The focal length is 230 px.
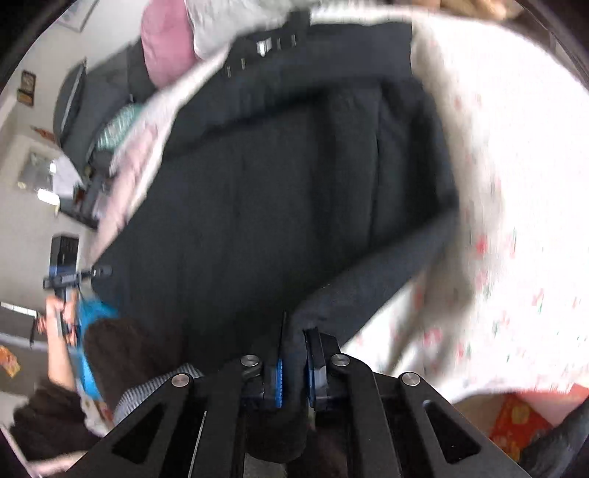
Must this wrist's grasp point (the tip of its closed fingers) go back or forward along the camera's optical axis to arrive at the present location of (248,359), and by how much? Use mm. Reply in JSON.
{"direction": "back", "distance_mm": 56}

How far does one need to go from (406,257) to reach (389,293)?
29 millimetres

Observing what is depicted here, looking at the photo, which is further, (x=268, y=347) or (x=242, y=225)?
(x=242, y=225)

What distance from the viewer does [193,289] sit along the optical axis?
0.723 feet

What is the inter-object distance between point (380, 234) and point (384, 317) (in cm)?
7.7

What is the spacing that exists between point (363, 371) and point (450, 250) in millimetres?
171

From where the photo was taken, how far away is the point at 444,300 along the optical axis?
176 millimetres

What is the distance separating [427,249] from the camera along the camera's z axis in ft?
0.499

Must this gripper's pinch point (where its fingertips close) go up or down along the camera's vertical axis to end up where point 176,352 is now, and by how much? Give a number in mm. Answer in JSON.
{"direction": "down", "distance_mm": 67}

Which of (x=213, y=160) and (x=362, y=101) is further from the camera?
(x=213, y=160)

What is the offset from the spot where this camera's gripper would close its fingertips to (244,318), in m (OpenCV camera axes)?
(-0.044, 0.018, 0.057)

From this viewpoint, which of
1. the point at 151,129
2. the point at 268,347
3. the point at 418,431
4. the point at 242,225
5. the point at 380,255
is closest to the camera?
the point at 418,431

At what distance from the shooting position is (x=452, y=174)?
17.1cm

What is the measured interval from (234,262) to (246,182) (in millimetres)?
83

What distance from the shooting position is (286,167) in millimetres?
211

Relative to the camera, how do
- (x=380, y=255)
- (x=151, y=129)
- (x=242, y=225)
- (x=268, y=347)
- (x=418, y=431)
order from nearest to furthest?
(x=418, y=431), (x=268, y=347), (x=380, y=255), (x=242, y=225), (x=151, y=129)

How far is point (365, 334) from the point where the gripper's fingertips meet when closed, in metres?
0.097

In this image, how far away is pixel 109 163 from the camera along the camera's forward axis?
1084 mm

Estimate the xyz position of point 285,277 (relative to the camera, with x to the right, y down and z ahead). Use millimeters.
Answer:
(-8, 19, 188)

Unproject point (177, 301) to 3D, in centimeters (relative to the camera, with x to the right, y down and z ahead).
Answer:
(-13.0, 5.2, 22.5)

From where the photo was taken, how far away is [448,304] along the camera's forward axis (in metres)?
0.173

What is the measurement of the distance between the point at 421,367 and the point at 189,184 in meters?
0.323

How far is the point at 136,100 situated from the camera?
3.371ft

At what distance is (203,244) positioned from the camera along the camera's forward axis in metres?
0.228

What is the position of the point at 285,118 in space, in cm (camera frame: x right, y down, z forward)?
(-1.1, -15.0, 21.9)

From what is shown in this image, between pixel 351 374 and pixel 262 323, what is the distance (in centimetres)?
12.2

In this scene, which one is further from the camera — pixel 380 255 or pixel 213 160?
pixel 213 160
